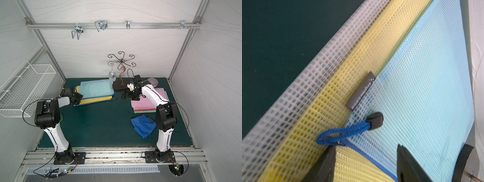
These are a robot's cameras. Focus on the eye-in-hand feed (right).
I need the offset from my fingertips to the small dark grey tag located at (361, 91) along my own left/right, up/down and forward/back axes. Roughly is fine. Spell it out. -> Left: zero centimetres, then up: four centimetres, then forward: two centimetres
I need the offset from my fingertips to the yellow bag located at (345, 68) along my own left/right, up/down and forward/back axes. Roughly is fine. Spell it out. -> Left: two centimetres, then up: six centimetres, then forward: two centimetres
